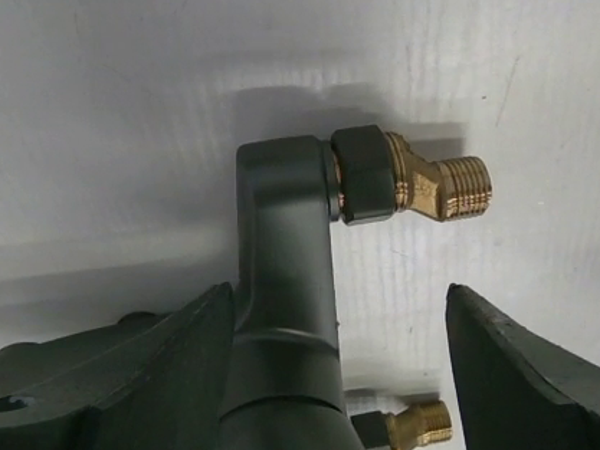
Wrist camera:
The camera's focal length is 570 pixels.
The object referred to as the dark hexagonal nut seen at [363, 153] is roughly 1 in long.
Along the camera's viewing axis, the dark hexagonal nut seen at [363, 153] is 6 in out.
